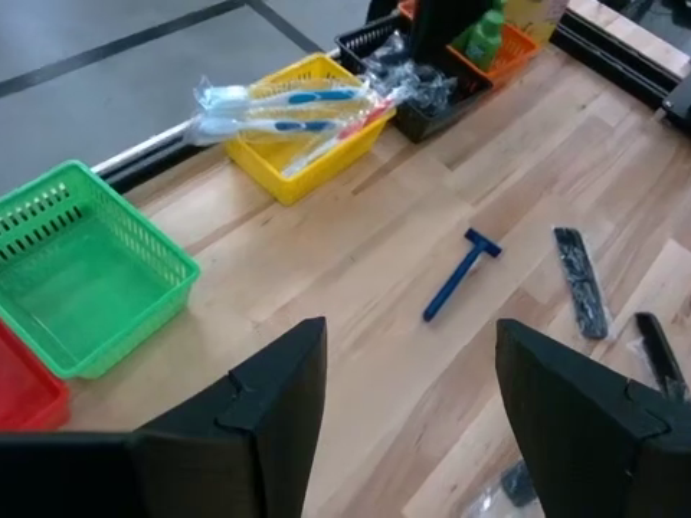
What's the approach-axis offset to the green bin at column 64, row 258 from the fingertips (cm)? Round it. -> About 27 cm
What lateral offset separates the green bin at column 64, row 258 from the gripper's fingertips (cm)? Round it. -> 26 cm left
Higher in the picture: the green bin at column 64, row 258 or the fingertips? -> The green bin at column 64, row 258
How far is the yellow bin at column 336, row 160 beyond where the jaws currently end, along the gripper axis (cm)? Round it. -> About 37 cm
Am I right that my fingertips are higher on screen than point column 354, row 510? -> Yes
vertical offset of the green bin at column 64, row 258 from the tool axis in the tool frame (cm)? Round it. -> 7 cm down
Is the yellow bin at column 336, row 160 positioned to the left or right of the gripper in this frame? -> Left
